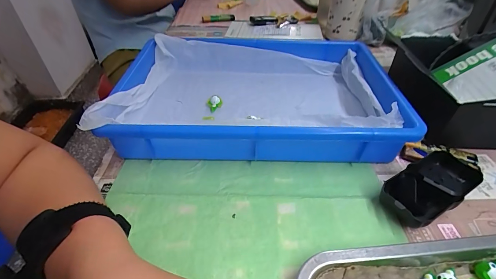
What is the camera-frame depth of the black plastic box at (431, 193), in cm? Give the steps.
Edge pixels: (403, 222), (479, 168)
Real span across the view: about 9.6 cm
Span in pixels = sqrt((479 - 403)^2 + (222 - 168)^2) = 93 px
Focal length: about 270 px
Distance = focal length * real span / span in pixels = 270 * 9.6 / 93 = 27.9 cm
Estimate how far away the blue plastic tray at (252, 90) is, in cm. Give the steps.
Edge pixels: (81, 116), (427, 126)
Real span across the view: about 50.2 cm
Span in pixels = sqrt((427 - 81)^2 + (126 - 116)^2) = 346 px
Distance = focal length * real span / span in pixels = 270 * 50.2 / 346 = 39.2 cm
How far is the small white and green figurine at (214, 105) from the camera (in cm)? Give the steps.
Edge pixels: (208, 107), (220, 97)
Real span across the view: about 2.3 cm
Span in pixels = sqrt((220 - 208)^2 + (107 - 97)^2) = 16 px
Distance = focal length * real span / span in pixels = 270 * 2.3 / 16 = 38.8 cm
